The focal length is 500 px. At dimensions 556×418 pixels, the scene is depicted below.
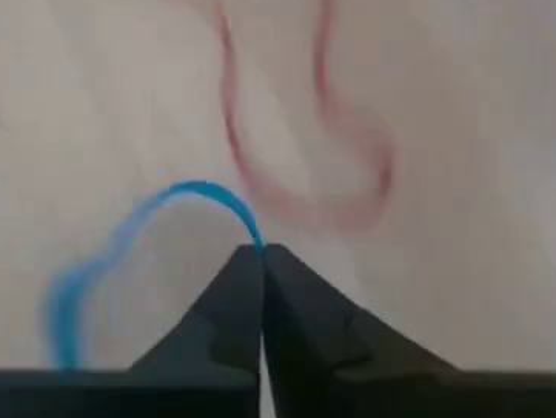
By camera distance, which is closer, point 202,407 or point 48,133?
point 202,407

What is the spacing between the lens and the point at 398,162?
0.462ft

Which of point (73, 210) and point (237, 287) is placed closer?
point (237, 287)

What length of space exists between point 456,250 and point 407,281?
16mm

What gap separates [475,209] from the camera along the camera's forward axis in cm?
14.3

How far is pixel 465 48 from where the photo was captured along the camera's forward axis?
0.477 feet

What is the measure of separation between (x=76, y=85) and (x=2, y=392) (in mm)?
115

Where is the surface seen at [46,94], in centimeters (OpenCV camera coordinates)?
(-6.4, -3.2, 13.0)

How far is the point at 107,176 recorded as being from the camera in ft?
0.43

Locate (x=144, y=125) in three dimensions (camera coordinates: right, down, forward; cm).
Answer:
(-3.7, -2.3, 13.3)

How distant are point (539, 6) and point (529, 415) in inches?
5.61

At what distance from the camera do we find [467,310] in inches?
5.54

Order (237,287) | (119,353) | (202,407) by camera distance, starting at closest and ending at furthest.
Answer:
(202,407), (237,287), (119,353)

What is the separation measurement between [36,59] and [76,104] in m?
0.02

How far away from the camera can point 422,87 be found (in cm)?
14.3

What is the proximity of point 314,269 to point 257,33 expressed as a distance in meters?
0.07

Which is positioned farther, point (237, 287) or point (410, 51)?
point (410, 51)

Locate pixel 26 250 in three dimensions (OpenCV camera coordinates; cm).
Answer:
(-6.7, 1.1, 12.7)

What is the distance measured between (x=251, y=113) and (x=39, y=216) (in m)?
0.06

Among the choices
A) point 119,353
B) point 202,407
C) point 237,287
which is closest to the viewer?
point 202,407

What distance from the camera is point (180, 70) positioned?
13.5 centimetres

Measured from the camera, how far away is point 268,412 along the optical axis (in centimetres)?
13.2

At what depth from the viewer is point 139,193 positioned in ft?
0.43
